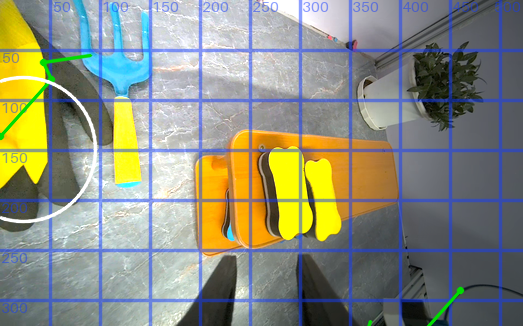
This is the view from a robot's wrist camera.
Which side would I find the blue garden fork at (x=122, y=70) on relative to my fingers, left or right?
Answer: Left
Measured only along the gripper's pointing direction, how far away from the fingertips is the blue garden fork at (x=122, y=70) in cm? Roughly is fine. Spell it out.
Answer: Nineteen centimetres
